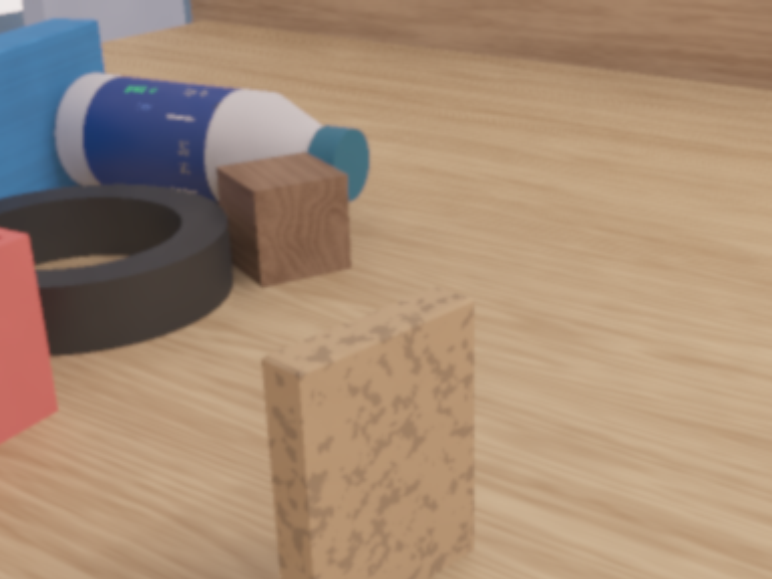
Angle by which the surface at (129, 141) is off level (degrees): 77
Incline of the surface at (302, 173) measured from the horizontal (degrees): 2
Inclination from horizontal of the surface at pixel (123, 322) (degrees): 90
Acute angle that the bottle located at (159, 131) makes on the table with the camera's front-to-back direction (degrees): 61
